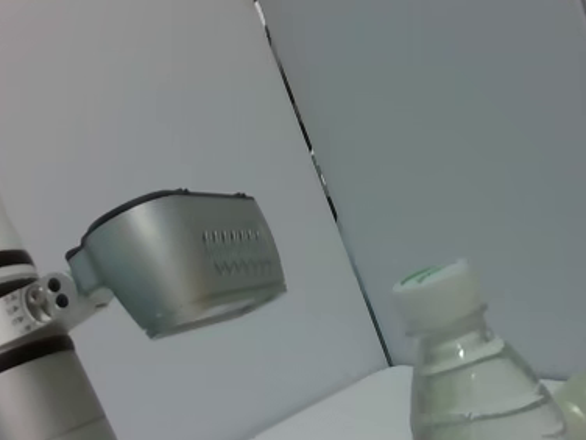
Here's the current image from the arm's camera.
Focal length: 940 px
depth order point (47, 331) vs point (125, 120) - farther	point (125, 120)
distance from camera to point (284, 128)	93.0 centimeters
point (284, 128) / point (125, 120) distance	15.4 centimeters
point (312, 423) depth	85.8 centimeters
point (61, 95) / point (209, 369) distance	27.8 centimeters
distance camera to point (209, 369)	88.5 centimeters
